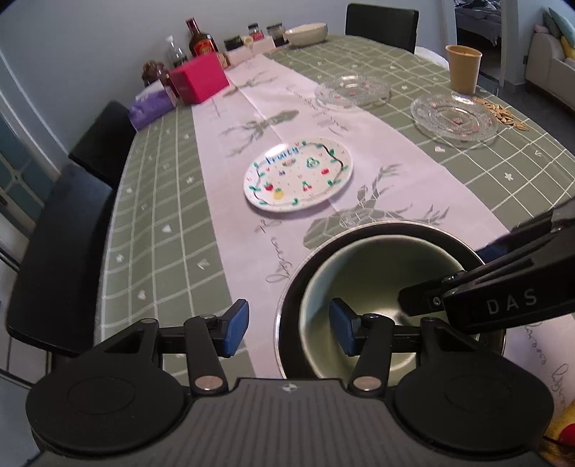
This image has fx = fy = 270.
**How far is the spot at (449, 231) from where the picture was taken?**
Approximately 241mm

**Which is farther out, the spot at (476, 226) or the spot at (452, 144)?**
The spot at (452, 144)

**Figure out whether the spot at (91, 310) or the spot at (221, 19) is nearer the camera.**
The spot at (91, 310)

